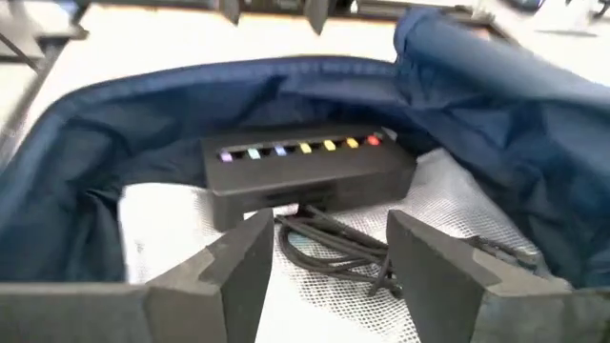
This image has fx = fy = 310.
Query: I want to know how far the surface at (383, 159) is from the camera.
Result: Its depth is about 27.0 centimeters.
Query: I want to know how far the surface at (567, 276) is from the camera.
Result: Its depth is about 23.6 centimeters.
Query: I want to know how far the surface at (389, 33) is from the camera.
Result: Its depth is about 55.5 centimeters.
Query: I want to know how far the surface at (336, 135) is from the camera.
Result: Its depth is about 29.4 centimeters.
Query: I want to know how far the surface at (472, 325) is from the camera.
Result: Its depth is about 6.1 centimeters.
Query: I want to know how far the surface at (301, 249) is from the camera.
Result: Its depth is about 22.7 centimeters.
